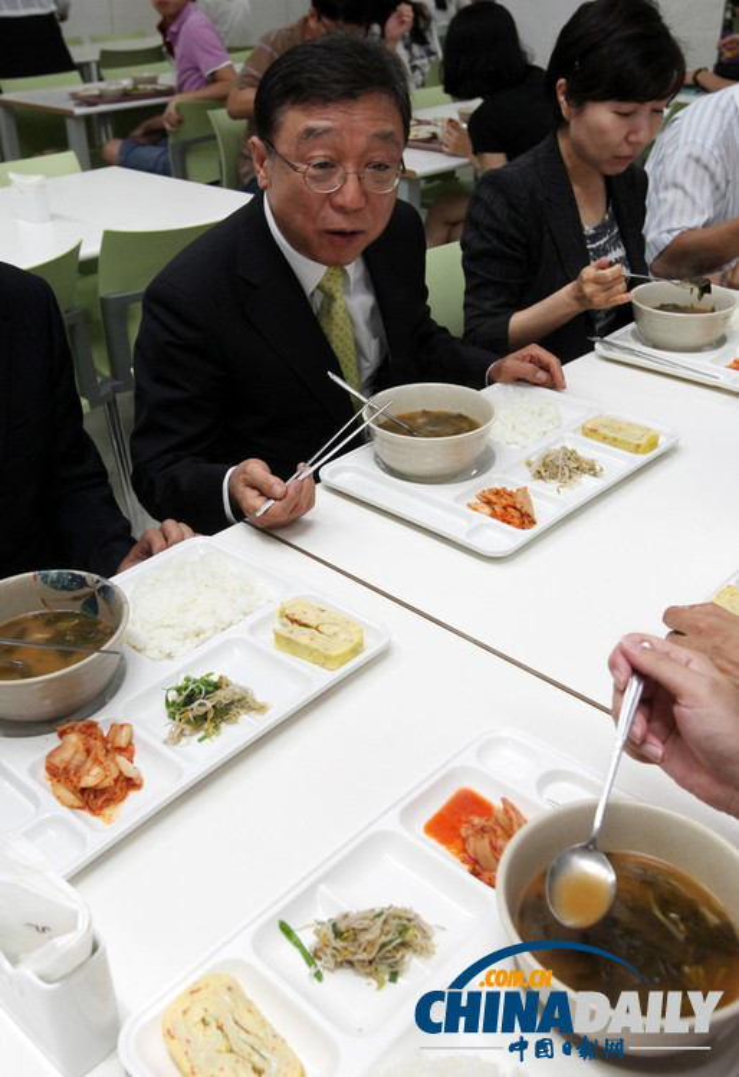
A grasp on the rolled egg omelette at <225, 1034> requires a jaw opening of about 55 millimetres.
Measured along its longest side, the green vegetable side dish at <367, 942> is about 87 millimetres.
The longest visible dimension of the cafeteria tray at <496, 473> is 357 millimetres.
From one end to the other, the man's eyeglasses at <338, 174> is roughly 137 millimetres.
